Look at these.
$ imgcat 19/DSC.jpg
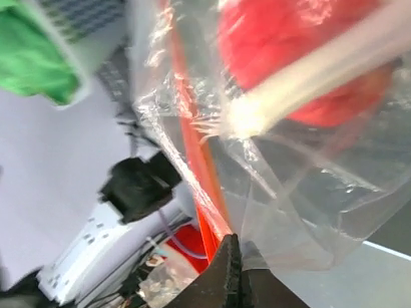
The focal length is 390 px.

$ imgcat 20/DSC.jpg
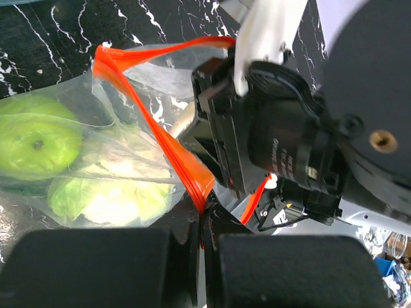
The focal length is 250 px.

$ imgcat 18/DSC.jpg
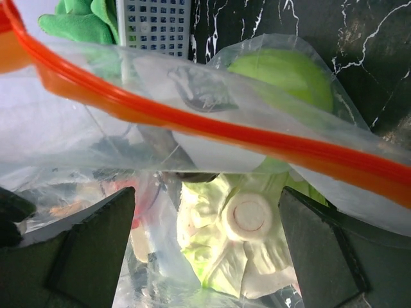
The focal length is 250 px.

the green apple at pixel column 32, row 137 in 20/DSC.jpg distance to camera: 0.274 meters
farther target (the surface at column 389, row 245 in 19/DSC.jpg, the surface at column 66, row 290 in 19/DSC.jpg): the surface at column 66, row 290 in 19/DSC.jpg
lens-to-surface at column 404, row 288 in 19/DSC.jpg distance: 0.411 meters
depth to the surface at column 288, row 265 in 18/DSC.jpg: 0.184 meters
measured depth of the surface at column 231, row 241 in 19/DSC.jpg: 0.130 meters
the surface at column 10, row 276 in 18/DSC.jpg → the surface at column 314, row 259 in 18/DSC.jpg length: 0.098 meters
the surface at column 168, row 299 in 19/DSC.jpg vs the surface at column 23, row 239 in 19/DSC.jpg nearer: the surface at column 23, row 239 in 19/DSC.jpg
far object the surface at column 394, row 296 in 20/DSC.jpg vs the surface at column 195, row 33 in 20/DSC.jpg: the surface at column 394, row 296 in 20/DSC.jpg
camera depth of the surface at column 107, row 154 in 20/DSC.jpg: 0.318 meters
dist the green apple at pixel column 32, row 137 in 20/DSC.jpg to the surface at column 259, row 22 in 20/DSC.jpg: 0.270 meters
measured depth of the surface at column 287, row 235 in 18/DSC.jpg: 0.133 meters
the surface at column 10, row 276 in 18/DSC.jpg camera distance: 0.057 meters
